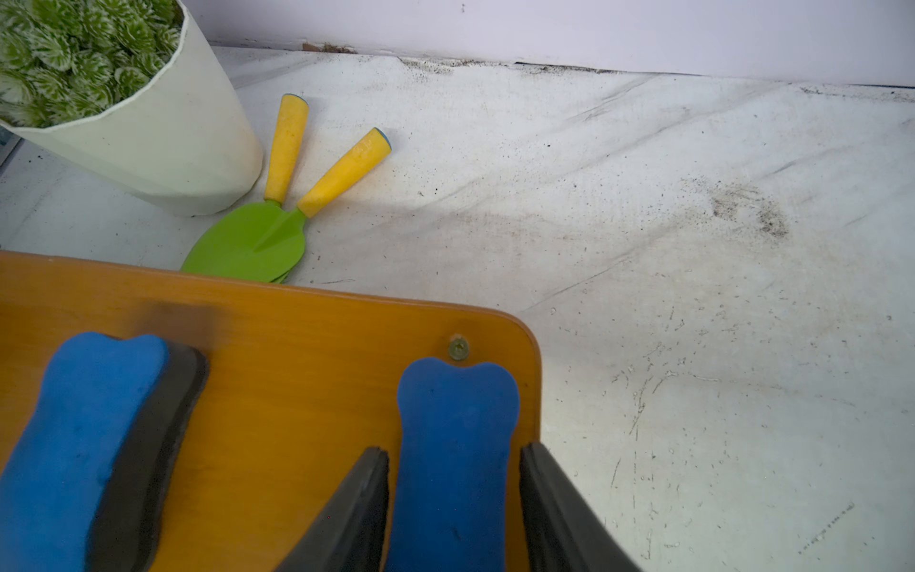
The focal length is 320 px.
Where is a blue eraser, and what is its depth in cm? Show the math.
Pixel: (468, 465)
Edge pixels: (399, 464), (506, 471)
Span in pixels = √((506 − 399)² + (471 − 464)²) = 107 px
Actual span ≈ 3.0 cm
Distance from the camera = focal length × actual span / span in pixels = 320 × 3.0 / 107 = 9.0 cm
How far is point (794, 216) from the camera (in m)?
0.300
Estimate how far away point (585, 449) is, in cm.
23.8
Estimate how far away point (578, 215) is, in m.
0.305
